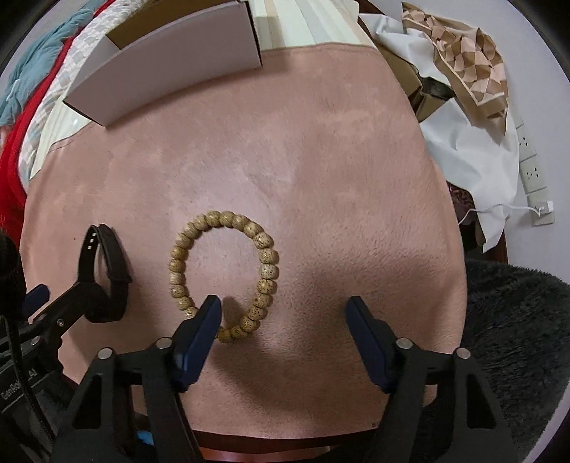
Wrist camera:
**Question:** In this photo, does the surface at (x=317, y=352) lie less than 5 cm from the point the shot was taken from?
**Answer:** No.

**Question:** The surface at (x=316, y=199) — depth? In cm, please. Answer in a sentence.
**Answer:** In this image, the depth of the surface at (x=316, y=199) is roughly 13.0 cm.

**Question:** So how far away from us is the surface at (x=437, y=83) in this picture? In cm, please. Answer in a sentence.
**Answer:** The surface at (x=437, y=83) appears at a camera distance of 37.1 cm.

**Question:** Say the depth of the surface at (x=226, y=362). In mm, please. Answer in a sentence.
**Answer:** The surface at (x=226, y=362) lies at roughly 127 mm from the camera.

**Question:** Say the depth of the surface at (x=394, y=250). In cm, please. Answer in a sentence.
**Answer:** The z-distance from the camera to the surface at (x=394, y=250) is 12.4 cm.

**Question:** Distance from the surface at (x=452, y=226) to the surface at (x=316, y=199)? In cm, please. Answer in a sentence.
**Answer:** The surface at (x=316, y=199) and the surface at (x=452, y=226) sit about 10.6 cm from each other.

